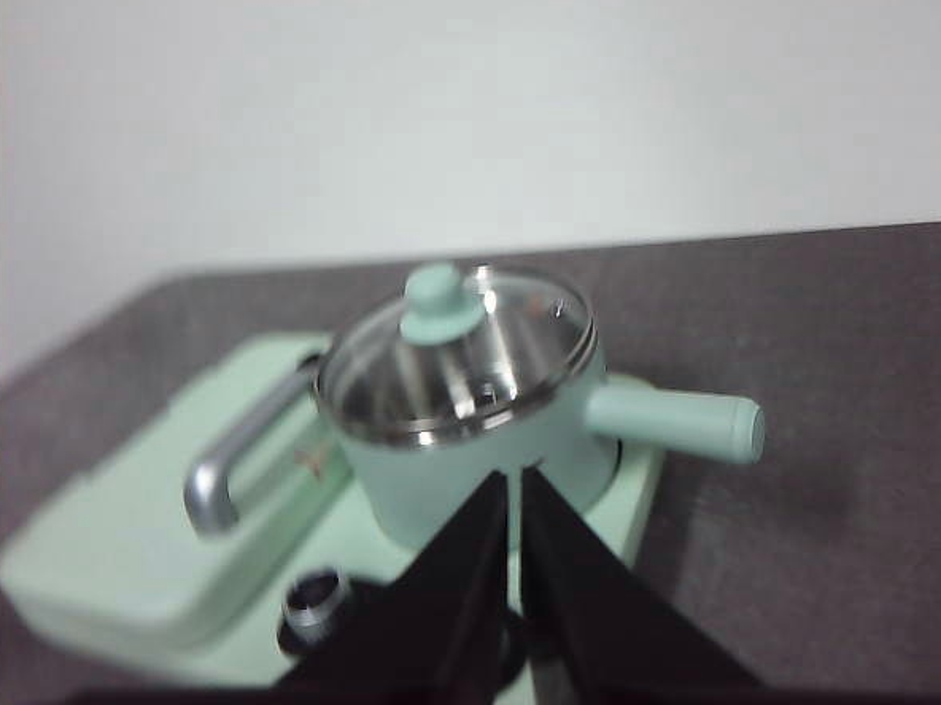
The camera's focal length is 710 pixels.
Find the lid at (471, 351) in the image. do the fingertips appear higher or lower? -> lower
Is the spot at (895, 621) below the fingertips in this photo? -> yes
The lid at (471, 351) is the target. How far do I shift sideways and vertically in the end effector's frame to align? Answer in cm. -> left 2.2 cm and down 8.3 cm
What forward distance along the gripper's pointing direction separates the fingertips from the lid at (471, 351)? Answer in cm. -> 25.1 cm
